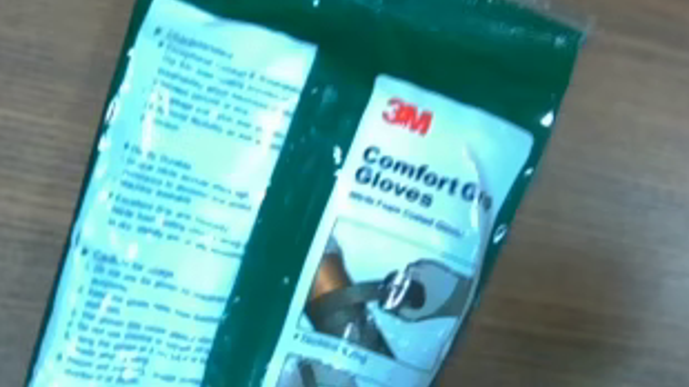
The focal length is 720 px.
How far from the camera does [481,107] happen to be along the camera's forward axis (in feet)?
0.767

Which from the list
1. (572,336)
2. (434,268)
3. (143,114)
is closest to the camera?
(143,114)

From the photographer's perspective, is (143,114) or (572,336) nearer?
(143,114)

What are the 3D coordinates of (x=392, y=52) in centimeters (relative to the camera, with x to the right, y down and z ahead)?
(1.5, -4.4, 22.6)

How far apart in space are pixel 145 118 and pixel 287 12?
0.175ft

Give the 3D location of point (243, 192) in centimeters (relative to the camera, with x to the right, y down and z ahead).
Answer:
(-3.1, 0.0, 22.1)

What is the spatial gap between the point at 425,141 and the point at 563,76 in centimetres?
5.7

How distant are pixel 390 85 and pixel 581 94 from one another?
0.250ft

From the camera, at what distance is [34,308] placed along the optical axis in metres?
0.226

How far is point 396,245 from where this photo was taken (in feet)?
0.771

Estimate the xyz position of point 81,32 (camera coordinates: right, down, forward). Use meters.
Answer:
(-0.080, -0.049, 0.218)

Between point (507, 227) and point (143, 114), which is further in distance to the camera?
point (507, 227)

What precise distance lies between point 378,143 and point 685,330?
148 millimetres

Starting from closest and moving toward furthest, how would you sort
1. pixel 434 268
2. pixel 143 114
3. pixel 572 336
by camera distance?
pixel 143 114
pixel 434 268
pixel 572 336

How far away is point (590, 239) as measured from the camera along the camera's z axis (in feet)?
0.866

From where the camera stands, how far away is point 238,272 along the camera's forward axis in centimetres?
22.5

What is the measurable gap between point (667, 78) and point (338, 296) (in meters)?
0.144

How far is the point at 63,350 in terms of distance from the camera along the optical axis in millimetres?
213

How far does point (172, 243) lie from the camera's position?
8.59 inches

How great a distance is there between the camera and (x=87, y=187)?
0.212 meters

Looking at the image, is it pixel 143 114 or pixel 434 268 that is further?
pixel 434 268

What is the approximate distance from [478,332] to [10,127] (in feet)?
0.559

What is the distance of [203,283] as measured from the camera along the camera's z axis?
223 mm
